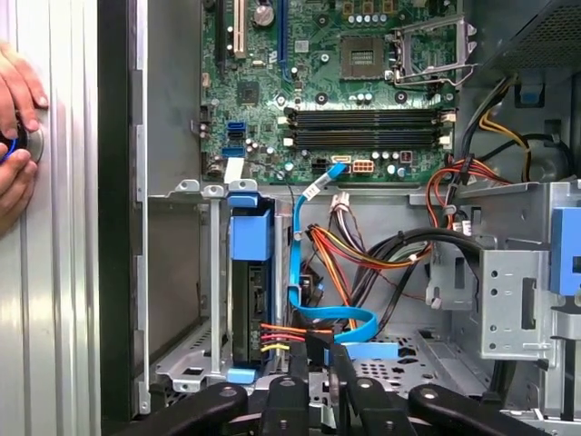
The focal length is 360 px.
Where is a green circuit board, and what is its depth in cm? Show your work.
Location: (339, 52)
Opposite edges: (202, 91), (454, 91)
Span in pixels = 454 - 202 = 252 px
True span ~ 24.0 cm
Distance = focal length * true span / span in pixels = 360 * 24.0 / 252 = 34.3 cm
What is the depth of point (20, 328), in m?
0.40
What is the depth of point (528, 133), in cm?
33.4
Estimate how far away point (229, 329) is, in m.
0.22
